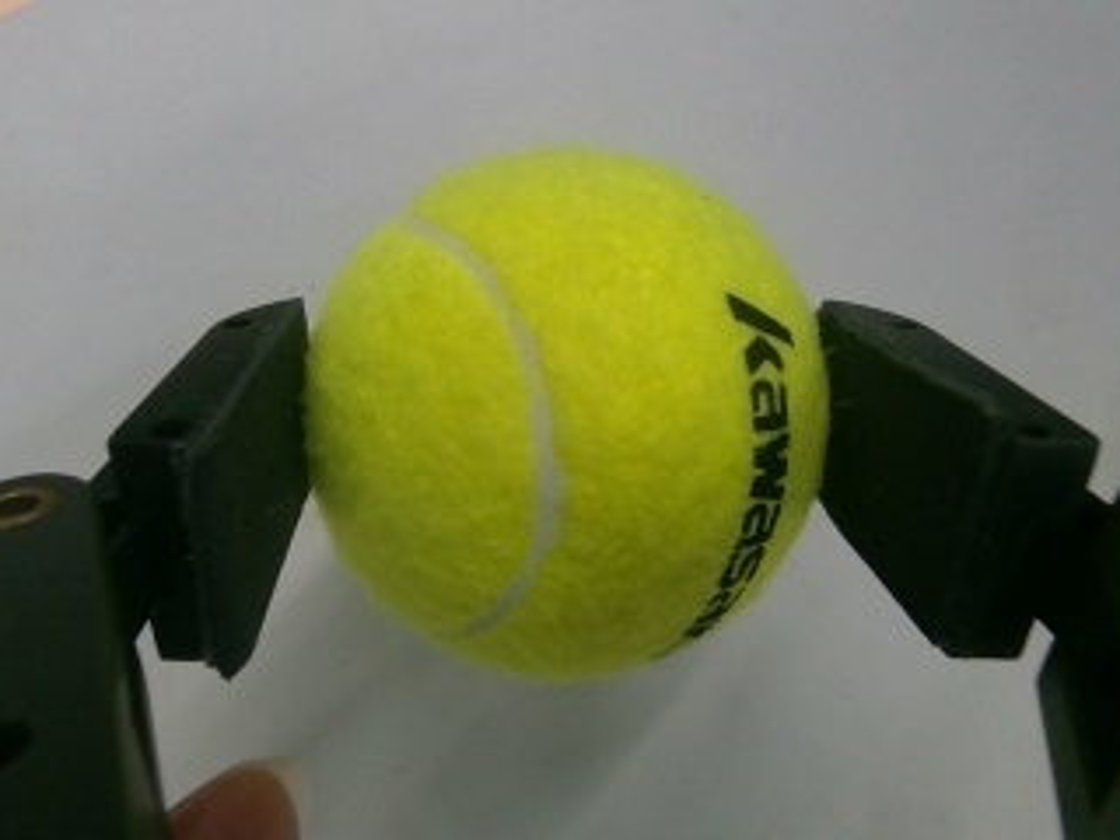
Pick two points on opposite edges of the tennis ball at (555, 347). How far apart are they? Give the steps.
True size: about 5.4 cm
Endpoints: (524, 157), (610, 671)
Size in pixels = sqrt((610 - 524)^2 + (671 - 157)^2) = 521 px
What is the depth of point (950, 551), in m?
0.08
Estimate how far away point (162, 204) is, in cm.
17.3
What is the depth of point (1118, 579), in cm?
6.7
